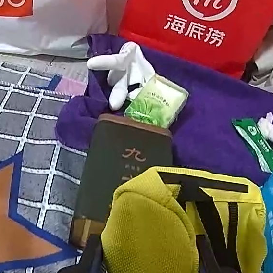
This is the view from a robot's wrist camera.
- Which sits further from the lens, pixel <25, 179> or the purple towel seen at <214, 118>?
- The purple towel seen at <214, 118>
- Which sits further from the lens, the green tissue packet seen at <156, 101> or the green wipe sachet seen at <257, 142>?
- The green wipe sachet
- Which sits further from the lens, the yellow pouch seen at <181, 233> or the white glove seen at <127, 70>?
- The white glove
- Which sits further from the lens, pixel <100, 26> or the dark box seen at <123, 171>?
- Pixel <100, 26>
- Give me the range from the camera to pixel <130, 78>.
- Approx. 41 cm
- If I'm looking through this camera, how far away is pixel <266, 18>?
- Approx. 42 cm
